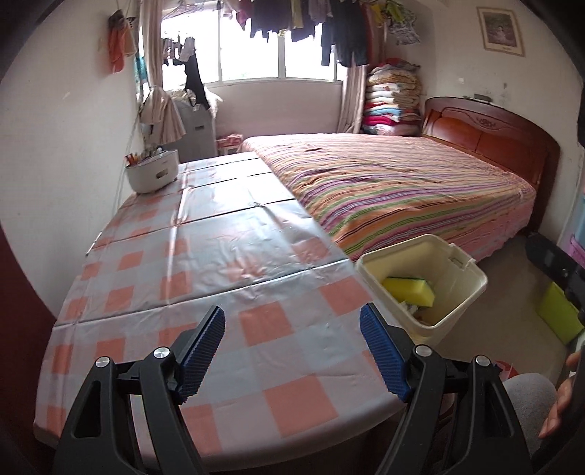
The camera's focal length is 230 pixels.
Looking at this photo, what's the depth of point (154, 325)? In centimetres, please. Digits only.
24.6
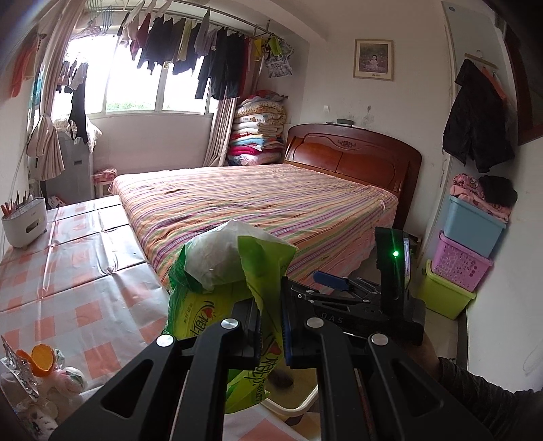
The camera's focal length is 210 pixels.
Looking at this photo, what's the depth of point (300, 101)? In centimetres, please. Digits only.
236.6
